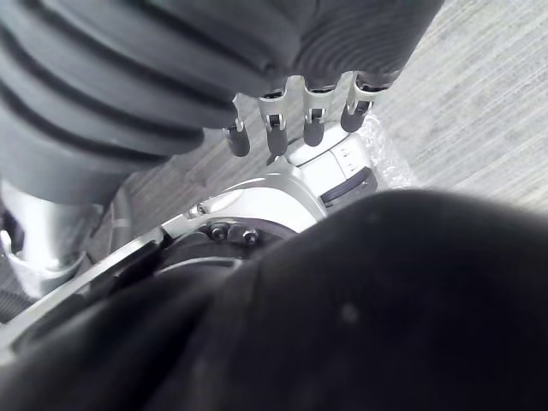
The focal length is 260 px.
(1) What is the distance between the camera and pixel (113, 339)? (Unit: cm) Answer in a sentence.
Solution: The depth of pixel (113, 339) is 6.2 centimetres.
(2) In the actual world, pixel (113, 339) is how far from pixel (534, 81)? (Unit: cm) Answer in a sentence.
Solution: The segment joining pixel (113, 339) and pixel (534, 81) has a length of 84.7 centimetres.
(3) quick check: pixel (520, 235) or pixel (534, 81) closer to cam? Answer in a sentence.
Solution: The nearer to the camera, of pixel (520, 235) and pixel (534, 81), is pixel (520, 235).
